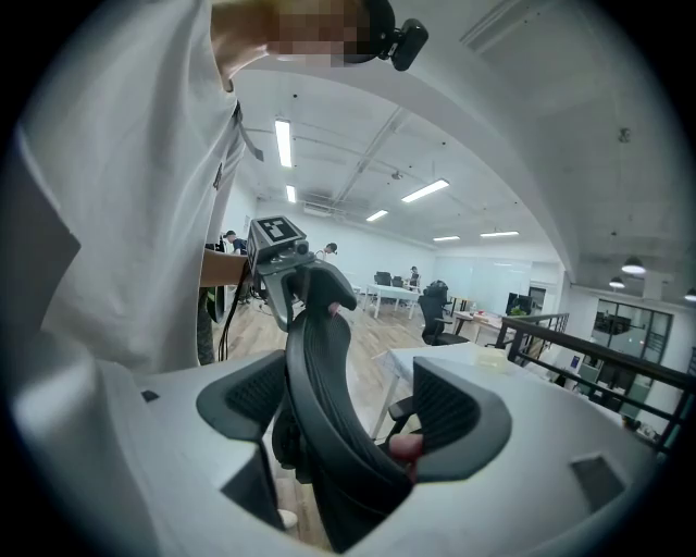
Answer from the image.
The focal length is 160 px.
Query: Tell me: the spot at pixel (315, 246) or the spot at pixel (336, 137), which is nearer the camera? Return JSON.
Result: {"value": "spot at pixel (336, 137)"}
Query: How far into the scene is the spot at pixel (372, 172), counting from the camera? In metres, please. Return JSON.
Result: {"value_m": 3.66}
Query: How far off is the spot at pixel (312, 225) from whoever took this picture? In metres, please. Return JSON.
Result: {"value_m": 5.56}
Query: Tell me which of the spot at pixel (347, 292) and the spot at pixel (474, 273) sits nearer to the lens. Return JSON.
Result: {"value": "spot at pixel (347, 292)"}
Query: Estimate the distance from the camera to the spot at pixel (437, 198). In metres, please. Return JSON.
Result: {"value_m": 4.23}
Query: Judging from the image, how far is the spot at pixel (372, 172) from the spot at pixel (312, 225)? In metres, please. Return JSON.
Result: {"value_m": 2.77}
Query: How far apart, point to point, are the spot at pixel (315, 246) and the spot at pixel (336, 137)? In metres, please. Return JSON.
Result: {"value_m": 3.63}
